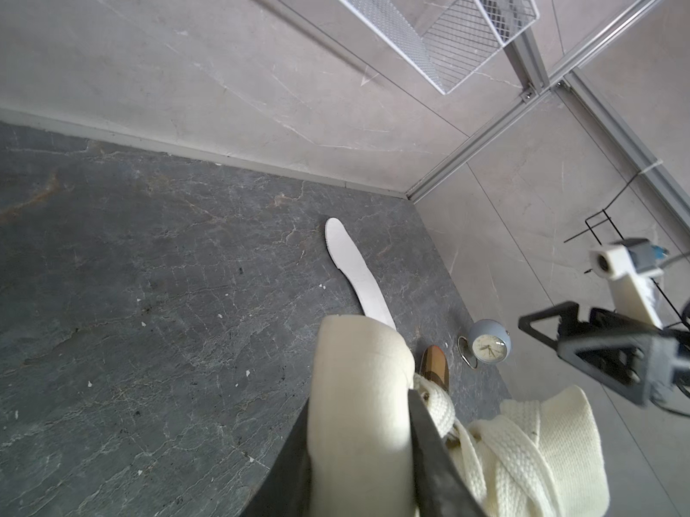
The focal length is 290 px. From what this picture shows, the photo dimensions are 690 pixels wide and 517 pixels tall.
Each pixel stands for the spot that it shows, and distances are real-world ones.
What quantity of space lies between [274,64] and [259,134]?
11.6 centimetres

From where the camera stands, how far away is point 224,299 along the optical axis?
1.195 feet

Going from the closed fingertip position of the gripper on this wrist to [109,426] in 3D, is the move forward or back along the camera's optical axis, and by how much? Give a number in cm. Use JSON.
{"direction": "forward", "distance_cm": 15.9}

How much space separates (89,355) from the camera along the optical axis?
0.267m

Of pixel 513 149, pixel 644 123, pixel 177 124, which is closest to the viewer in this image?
pixel 177 124

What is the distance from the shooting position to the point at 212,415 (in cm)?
30.2

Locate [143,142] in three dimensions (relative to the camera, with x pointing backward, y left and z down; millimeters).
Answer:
(-393, 262, -143)

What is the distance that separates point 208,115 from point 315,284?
0.912 ft

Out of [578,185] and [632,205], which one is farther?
[578,185]

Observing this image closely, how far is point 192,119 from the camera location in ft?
1.373

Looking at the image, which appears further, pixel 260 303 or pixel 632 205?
pixel 632 205

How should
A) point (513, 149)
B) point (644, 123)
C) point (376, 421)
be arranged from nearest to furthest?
point (376, 421) < point (644, 123) < point (513, 149)

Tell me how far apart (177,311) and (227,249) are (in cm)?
10.0

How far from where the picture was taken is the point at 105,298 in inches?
11.50

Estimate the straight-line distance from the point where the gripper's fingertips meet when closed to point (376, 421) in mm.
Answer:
30

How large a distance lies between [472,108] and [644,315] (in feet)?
1.791

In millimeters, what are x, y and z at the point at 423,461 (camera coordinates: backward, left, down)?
(-69, -19, 45)

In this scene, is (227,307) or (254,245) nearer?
(227,307)

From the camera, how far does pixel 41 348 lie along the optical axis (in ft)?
0.827

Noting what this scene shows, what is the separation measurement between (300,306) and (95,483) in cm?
24.7

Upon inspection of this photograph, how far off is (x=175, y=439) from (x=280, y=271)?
21.6cm

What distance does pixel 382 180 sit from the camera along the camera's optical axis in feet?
2.556

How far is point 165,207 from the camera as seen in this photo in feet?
1.216

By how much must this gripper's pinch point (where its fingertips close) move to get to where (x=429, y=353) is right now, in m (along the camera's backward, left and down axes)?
(-0.435, -0.151, 0.116)

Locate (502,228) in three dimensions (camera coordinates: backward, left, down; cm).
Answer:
(-76.0, -43.2, -7.7)

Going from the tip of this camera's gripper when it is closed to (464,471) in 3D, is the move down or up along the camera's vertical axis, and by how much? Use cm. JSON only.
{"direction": "down", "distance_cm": 7.4}

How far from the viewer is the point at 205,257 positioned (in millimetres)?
373
